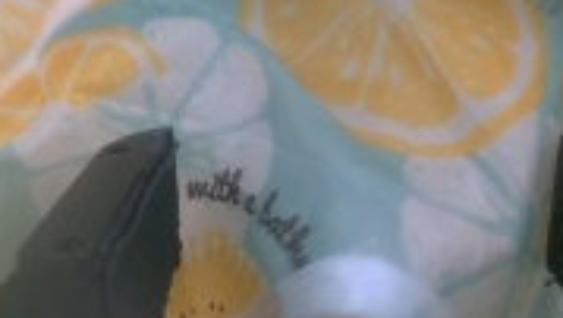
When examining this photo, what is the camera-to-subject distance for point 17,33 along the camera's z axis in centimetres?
13.9

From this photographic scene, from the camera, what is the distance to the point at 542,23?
0.415 ft

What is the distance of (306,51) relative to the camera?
12.8 cm

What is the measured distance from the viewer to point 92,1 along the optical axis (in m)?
0.139

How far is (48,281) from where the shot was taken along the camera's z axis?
0.235 feet
